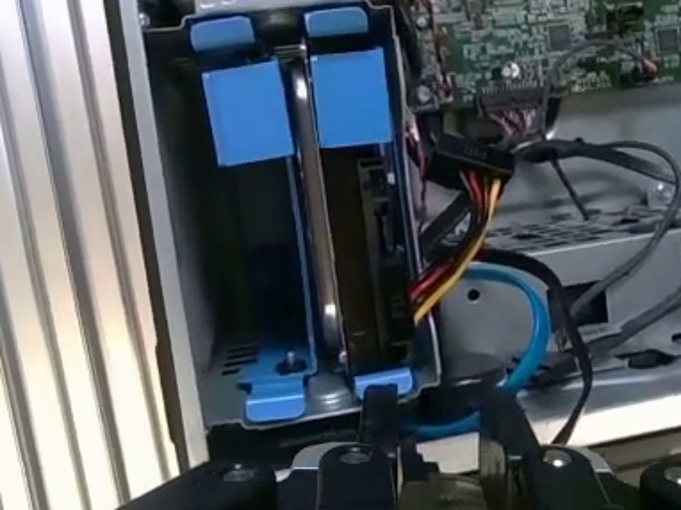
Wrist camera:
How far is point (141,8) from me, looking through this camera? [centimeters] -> 17.8 cm
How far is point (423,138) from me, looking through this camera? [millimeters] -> 338 mm
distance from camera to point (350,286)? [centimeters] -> 20.6 cm
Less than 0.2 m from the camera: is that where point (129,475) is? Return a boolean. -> False
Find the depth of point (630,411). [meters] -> 0.200 m
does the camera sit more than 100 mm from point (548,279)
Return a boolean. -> True
